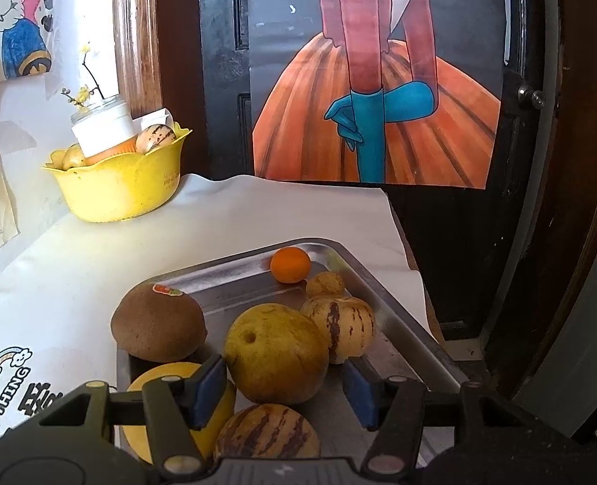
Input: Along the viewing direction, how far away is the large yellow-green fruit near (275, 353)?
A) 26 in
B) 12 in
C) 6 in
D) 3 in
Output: C)
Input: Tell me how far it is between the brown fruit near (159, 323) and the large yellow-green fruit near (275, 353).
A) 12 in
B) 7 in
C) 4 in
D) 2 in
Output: C)
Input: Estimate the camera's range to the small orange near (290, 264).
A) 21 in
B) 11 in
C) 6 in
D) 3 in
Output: B)
